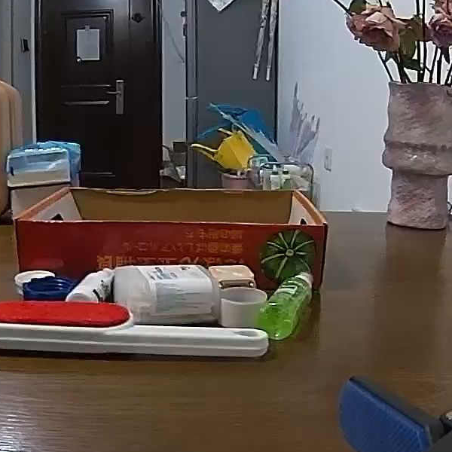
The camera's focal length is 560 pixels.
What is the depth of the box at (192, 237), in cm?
59.3
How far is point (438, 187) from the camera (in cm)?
84.2
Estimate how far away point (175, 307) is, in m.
0.47
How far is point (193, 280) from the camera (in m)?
0.48
